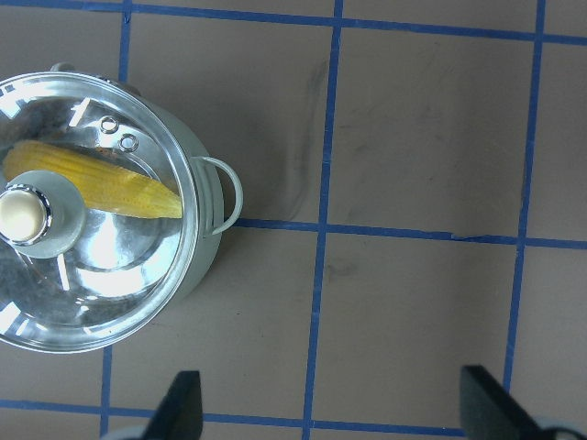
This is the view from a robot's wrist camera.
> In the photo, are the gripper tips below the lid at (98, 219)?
Yes.
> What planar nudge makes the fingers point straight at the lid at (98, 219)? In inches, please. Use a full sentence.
In the plane at right angles to the fingers, the tool must move to align with the lid at (98, 219) by 8 in left and 1 in up.
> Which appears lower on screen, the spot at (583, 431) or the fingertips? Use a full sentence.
In the photo, the spot at (583, 431) appears lower than the fingertips.
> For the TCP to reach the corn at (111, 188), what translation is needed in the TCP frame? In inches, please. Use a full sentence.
Your fingertips get to the corn at (111, 188) if you move the hand 7 in left, 3 in up and 10 in forward.
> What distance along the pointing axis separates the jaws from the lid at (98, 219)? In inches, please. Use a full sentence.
In the gripper's forward direction, the gap from the tips to the lid at (98, 219) measures 11 in.
